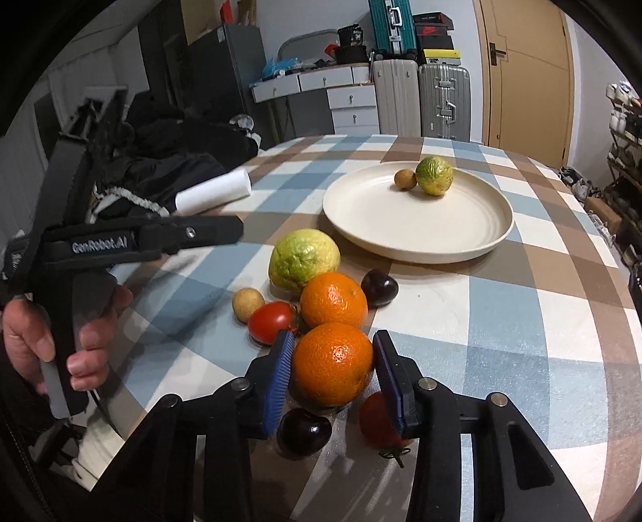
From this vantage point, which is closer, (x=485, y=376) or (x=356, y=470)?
(x=356, y=470)

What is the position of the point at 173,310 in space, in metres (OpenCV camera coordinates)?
(-0.154, 0.032, 0.201)

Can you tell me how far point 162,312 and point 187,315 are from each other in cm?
4.0

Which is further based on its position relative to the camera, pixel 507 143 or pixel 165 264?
pixel 507 143

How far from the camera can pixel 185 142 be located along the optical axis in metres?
0.596

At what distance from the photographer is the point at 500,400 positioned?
0.204 feet

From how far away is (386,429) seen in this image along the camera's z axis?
0.091 meters

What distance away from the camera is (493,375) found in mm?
120

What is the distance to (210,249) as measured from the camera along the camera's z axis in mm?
264

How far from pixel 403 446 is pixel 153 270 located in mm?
328

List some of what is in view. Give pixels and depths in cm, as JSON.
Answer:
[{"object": "cream plate", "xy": [417, 237], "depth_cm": 21.8}, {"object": "small tan fruit", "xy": [248, 303], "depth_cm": 16.5}, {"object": "green citrus", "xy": [433, 175], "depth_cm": 24.2}, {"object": "small brown fruit", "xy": [405, 178], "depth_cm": 27.2}, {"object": "large yellow-green fruit", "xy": [303, 259], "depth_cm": 16.1}, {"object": "checked worktop", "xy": [521, 321], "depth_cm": 14.0}]

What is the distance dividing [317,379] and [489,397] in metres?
0.072

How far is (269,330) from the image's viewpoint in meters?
0.146

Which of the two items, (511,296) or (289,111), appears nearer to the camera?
(511,296)

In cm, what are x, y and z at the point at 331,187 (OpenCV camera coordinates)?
(-0.1, -10.0, 26.2)

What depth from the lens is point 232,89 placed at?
150.2 cm

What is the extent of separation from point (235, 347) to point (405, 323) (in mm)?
121

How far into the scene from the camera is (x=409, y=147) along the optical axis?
44.0cm
